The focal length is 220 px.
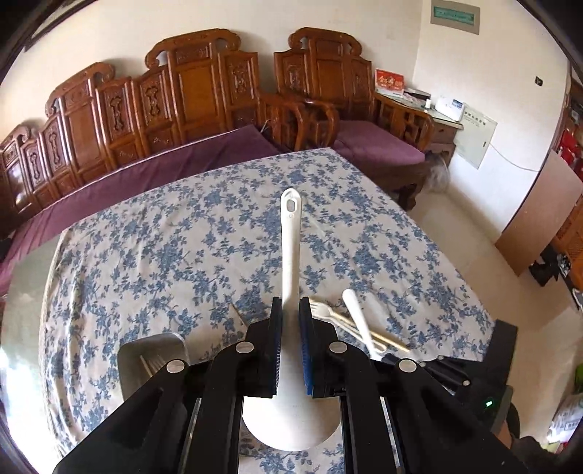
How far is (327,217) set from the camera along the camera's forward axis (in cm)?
49.4

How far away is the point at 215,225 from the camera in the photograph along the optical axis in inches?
18.50

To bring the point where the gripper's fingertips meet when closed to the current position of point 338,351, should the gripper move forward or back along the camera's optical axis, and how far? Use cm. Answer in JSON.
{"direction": "back", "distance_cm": 5.4}

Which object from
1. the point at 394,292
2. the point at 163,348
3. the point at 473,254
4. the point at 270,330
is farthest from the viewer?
the point at 473,254

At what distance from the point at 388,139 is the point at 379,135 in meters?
0.07

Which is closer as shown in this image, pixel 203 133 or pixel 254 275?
pixel 254 275

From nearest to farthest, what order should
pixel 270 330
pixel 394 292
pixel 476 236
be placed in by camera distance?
pixel 270 330 < pixel 394 292 < pixel 476 236

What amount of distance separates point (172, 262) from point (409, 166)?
112.5cm

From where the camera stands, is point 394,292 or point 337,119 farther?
point 337,119

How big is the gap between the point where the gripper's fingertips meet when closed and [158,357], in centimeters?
29.0

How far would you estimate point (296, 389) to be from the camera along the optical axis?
0.317 feet

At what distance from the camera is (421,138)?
1.05 metres

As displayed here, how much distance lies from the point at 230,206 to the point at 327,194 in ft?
0.79

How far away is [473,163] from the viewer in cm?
117.6

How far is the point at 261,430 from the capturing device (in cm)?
10.3

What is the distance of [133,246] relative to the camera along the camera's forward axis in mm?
422

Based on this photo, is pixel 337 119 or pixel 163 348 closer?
pixel 163 348

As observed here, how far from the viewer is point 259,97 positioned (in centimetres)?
100.5

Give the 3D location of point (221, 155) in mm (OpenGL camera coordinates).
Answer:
(-311, 415, -911)

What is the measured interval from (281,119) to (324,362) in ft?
3.22

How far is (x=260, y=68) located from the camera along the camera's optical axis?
0.98 meters

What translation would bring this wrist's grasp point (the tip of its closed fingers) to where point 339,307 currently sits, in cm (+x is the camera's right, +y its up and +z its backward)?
(7.9, -6.3, -22.6)

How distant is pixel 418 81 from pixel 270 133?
1.44 m

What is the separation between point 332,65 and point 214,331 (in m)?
1.51

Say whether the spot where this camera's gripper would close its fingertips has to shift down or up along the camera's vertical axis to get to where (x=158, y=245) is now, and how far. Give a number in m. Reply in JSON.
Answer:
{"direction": "up", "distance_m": 0.040}

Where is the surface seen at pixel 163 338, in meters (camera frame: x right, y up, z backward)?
(-0.182, -0.127, -0.262)

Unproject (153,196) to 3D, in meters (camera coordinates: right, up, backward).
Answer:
(-0.393, 0.148, -0.540)
